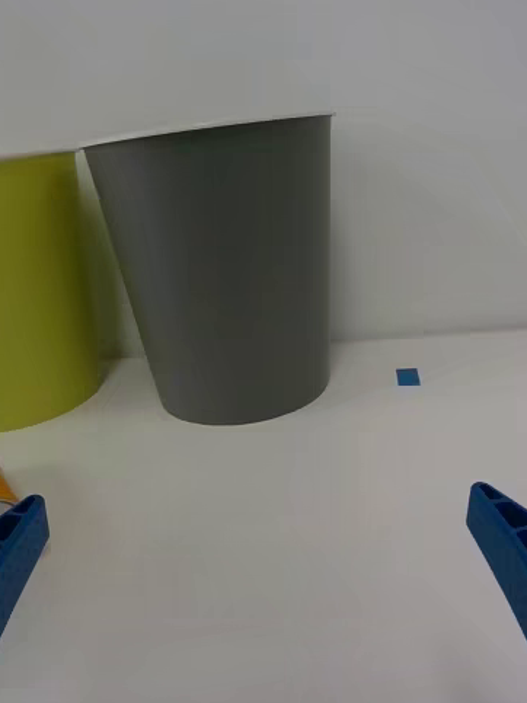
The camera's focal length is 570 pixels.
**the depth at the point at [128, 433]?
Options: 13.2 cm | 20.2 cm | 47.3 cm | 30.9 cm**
47.3 cm

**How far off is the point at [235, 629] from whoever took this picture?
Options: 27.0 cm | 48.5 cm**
27.0 cm

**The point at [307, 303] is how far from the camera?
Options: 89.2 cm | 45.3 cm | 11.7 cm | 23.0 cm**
45.3 cm

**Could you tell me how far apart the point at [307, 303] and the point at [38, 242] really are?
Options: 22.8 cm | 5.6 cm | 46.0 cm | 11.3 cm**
22.8 cm

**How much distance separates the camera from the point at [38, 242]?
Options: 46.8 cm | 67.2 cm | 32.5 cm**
46.8 cm

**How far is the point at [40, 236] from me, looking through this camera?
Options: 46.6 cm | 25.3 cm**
46.6 cm

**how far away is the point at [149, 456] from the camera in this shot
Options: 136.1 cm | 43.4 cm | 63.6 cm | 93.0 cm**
43.4 cm

